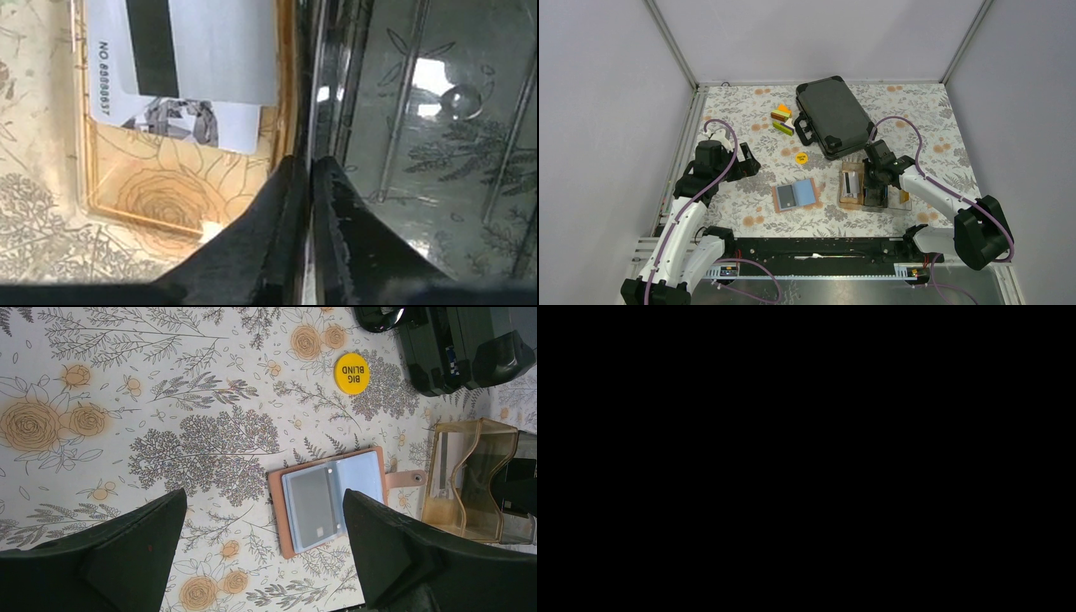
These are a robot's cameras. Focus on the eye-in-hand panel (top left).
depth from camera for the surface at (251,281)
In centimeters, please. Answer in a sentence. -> The depth of the surface at (251,281) is 8.0 cm.
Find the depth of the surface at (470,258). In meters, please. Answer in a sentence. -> From the viewpoint of this photo, the surface at (470,258) is 0.208 m away.
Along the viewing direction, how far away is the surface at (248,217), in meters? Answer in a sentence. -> Seen from the camera, the surface at (248,217) lies at a depth of 0.106 m.
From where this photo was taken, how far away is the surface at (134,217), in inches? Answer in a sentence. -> Along the camera's viewing axis, the surface at (134,217) is 9.1 in out.
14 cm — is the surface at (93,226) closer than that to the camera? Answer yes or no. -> No
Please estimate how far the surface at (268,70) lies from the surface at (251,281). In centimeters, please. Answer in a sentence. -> The vector from the surface at (268,70) to the surface at (251,281) has a length of 11.0 cm.
